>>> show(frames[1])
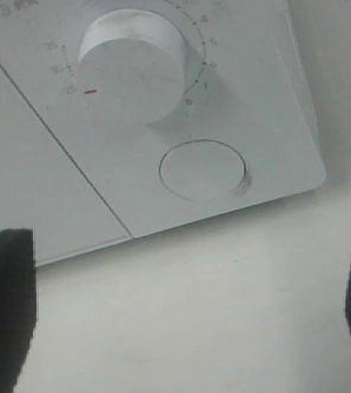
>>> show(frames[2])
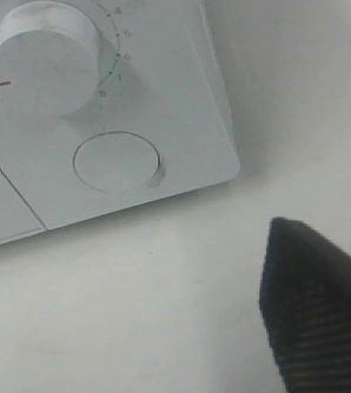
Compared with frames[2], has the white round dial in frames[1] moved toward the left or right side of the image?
Right
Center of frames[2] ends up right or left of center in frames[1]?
Right
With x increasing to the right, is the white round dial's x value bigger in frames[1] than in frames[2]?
Yes
